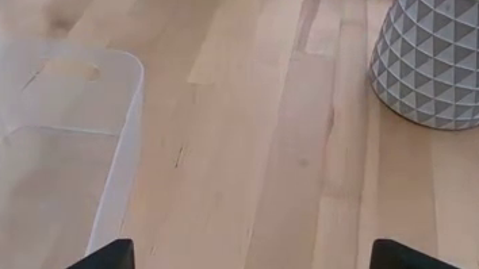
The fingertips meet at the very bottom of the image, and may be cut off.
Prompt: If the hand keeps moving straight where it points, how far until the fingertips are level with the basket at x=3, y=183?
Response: 9.3 inches

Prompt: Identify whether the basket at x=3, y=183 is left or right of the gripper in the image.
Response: left

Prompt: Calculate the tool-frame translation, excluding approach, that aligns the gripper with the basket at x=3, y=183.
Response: left 7.0 inches, down 2.4 inches

